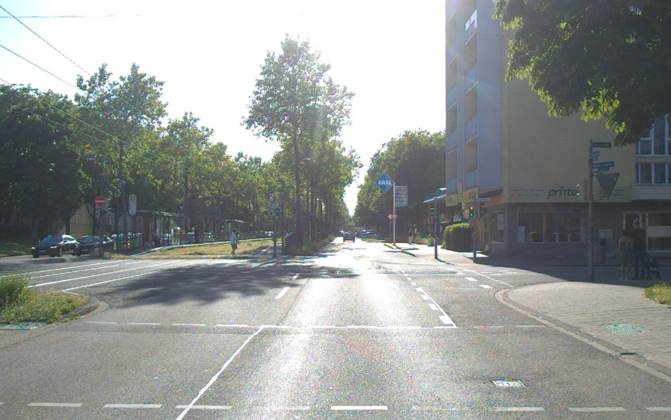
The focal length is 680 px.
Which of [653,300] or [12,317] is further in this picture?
[653,300]

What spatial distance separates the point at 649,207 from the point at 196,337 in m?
36.6

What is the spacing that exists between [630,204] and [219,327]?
34954 mm

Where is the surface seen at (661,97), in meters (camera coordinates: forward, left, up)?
(16.09, -7.82, 2.58)

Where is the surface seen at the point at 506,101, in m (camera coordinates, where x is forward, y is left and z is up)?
(39.20, -9.87, 5.98)

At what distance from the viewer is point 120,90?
151 feet

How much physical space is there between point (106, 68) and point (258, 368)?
43163mm

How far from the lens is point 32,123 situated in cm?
6549

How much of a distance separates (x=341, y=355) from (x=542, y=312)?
214 inches

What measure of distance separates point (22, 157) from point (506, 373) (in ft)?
219

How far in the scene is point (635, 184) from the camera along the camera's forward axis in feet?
126

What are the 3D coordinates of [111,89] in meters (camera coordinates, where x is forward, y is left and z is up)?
(47.48, 15.23, 7.80)

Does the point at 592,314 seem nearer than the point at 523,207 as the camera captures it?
Yes

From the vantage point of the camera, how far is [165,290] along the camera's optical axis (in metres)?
17.1

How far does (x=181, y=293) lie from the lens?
16.5 meters

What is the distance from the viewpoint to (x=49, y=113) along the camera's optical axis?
229 ft

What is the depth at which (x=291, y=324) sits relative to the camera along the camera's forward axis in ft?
37.2

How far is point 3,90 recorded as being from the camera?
7928cm

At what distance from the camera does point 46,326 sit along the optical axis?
1057 centimetres

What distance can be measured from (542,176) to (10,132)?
1901 inches

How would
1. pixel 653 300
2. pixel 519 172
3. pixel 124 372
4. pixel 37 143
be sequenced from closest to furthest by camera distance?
pixel 124 372
pixel 653 300
pixel 519 172
pixel 37 143

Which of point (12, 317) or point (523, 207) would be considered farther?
point (523, 207)

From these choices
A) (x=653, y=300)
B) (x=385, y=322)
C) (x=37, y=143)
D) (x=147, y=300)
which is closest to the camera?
(x=385, y=322)
